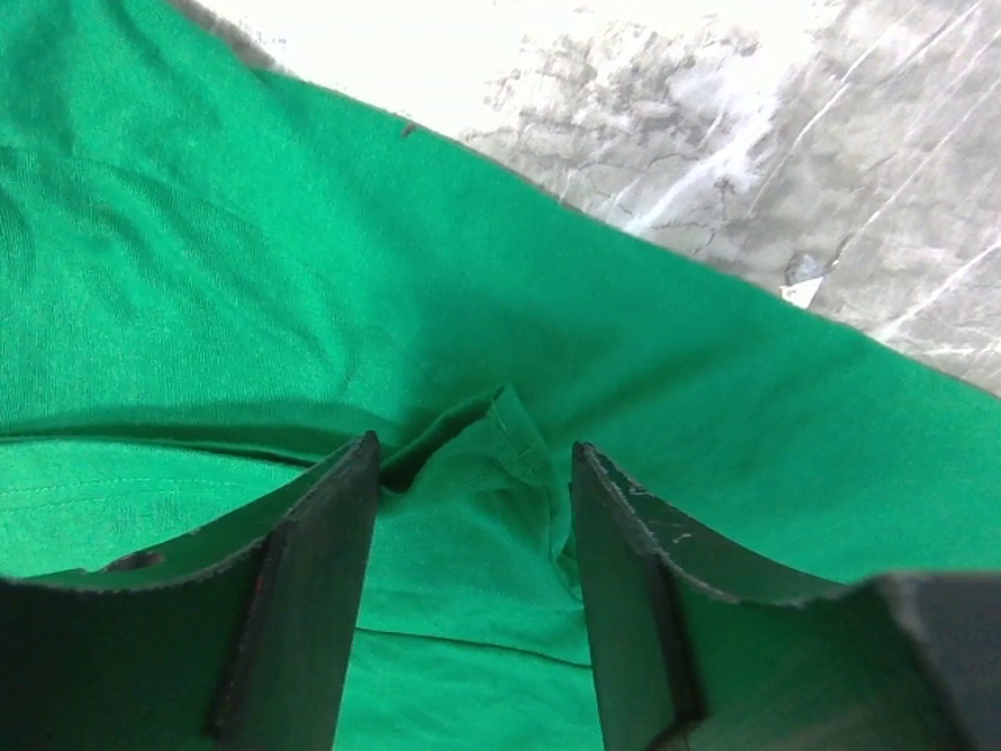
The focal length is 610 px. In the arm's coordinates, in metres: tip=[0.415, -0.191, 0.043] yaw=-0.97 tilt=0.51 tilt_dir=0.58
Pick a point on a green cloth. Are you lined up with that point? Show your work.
Green cloth: pixel (252, 274)
Spot straight below the gripper: (477, 408)
Offset right in the image ≈ -0.060 m
Offset up in the image ≈ 0.036 m
Image right, in the arm's axes = (cos(yaw), sin(yaw)) = (cos(-0.97), sin(-0.97)) = (0.565, -0.825)
Image up, in the arm's axes = (-sin(yaw), cos(yaw)) = (0.825, 0.565)
Move = offset right × image right + offset up × image up = -0.060 × (0.565, -0.825) + 0.036 × (0.825, 0.565) = (-0.004, 0.070) m
New position = tip + move = (0.415, -0.191) + (-0.004, 0.070) = (0.411, -0.121) m
Length of the move = √((-0.004)² + 0.070²) = 0.070 m
Lined up (within 0.02 m)? 0.070 ≥ 0.02, so no
